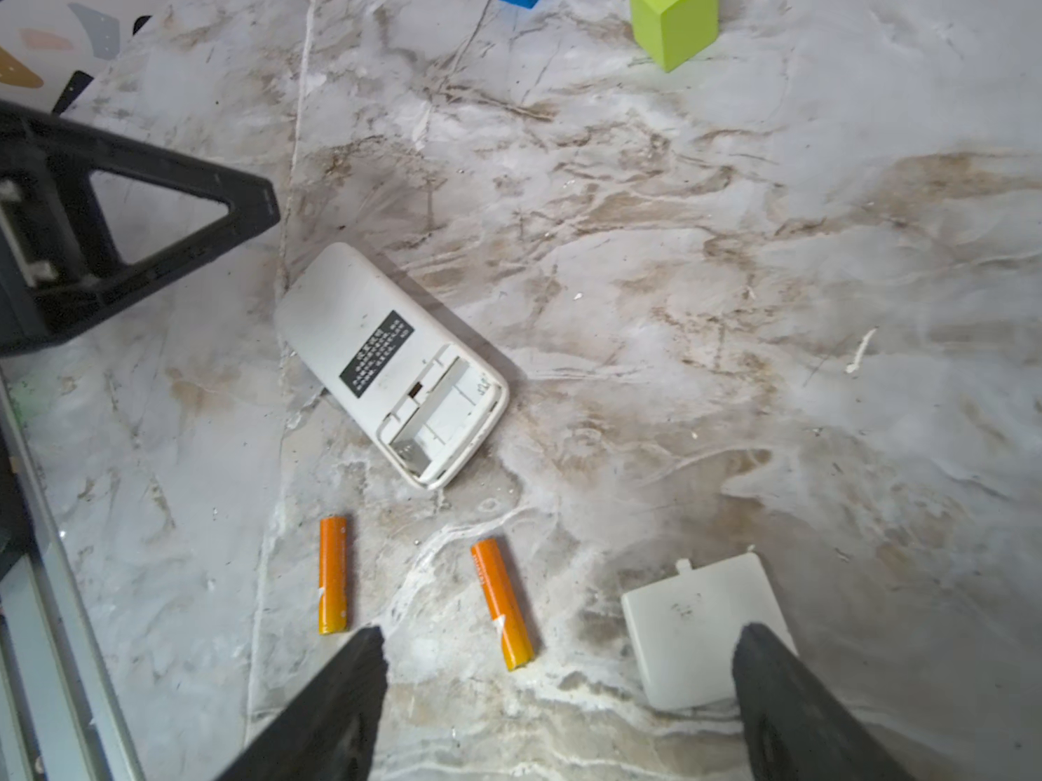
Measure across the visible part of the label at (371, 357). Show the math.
Real size ~ 3.7 cm
Opposite edges: (348, 387), (403, 319)
Apparent size = sqrt((403 - 348)**2 + (387 - 319)**2) = 87 px
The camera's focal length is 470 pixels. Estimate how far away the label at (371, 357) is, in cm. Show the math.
Depth = focal length * real size / apparent size = 470 * 3.7 / 87 = 20.0 cm
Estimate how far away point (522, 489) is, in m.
0.190
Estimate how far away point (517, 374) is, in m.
0.207
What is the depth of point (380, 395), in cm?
20.1
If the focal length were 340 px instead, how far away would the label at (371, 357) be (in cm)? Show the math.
Depth = focal length * real size / apparent size = 340 * 3.7 / 87 = 14.5 cm
